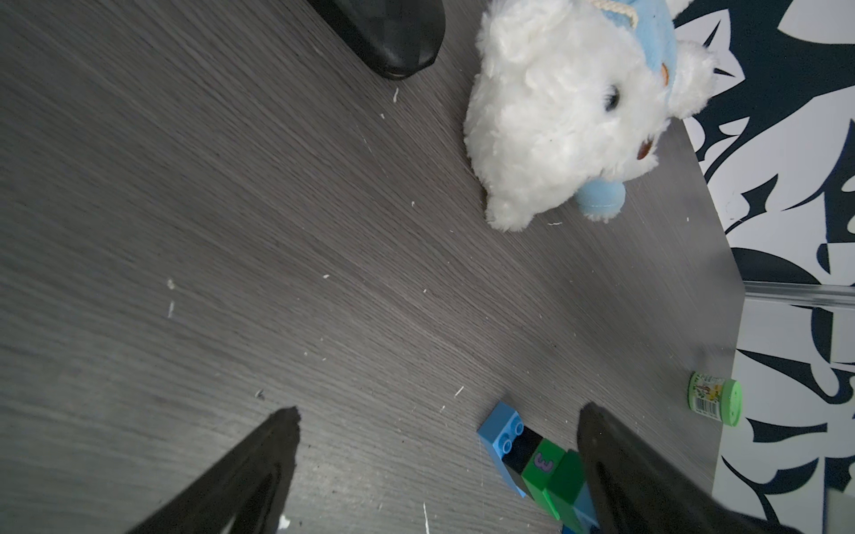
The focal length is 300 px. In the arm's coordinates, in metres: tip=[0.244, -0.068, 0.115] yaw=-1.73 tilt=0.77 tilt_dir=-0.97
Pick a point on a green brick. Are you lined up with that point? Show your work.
Green brick: pixel (565, 484)
Spot straight below the gripper: (338, 351)
Error right in the image ~ 0.125 m
Error up in the image ~ -0.084 m
Image right, in the arm's axes = (cos(yaw), sin(yaw)) = (cos(-1.73), sin(-1.73)) = (-0.159, -0.987)
Image up, in the arm's axes = (-sin(yaw), cos(yaw)) = (0.987, -0.159)
Move = error right * image right + error up * image up = 0.125 * (-0.159, -0.987) + (-0.084) * (0.987, -0.159) = (-0.103, -0.110) m
Target = tip + move = (0.244, -0.068) + (-0.103, -0.110) = (0.141, -0.178) m
Length of the move = sqrt((-0.103)**2 + (-0.110)**2) = 0.151 m
Lined up (within 0.02 m)? 0.151 >= 0.02, so no
